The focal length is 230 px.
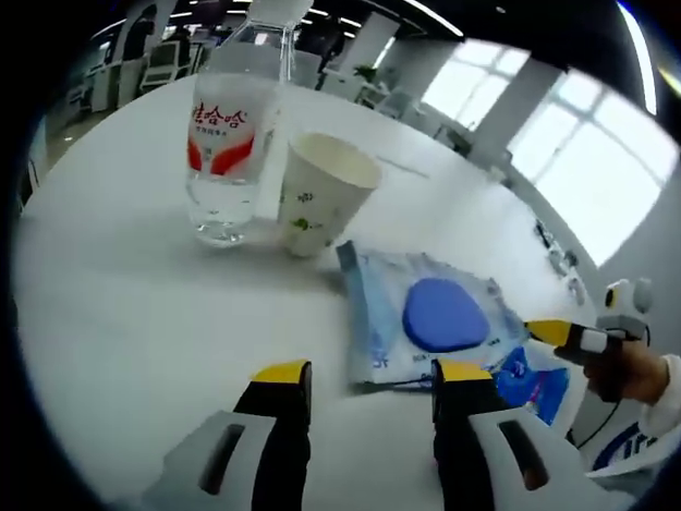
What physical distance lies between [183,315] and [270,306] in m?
0.06

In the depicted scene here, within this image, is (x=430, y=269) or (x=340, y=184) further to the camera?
(x=430, y=269)

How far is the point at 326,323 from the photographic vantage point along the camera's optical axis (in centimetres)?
15.6

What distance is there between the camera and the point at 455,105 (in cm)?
275.6

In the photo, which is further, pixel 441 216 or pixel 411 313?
pixel 441 216

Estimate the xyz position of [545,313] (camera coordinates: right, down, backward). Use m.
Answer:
(0.402, 0.112, -0.313)

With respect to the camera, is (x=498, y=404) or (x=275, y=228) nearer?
(x=498, y=404)

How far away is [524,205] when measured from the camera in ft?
4.00

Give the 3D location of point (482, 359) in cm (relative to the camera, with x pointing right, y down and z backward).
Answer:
(13.0, 9.6, -17.0)

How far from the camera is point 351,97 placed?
100.17 inches

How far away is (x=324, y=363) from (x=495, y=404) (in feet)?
0.34

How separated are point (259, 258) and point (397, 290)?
113mm

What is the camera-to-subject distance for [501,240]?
43.3 cm

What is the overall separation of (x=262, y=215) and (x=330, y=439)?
183mm

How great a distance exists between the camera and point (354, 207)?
151 mm

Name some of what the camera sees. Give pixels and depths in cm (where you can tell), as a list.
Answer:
- red-and-white label (227, 132): 9.6 cm
- glossy darker-blue packet (532, 379): 12.6 cm
- white bench (112, 312)
- round blue lid (428, 317): 17.5 cm

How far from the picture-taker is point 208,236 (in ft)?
0.50

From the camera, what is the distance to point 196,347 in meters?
0.11
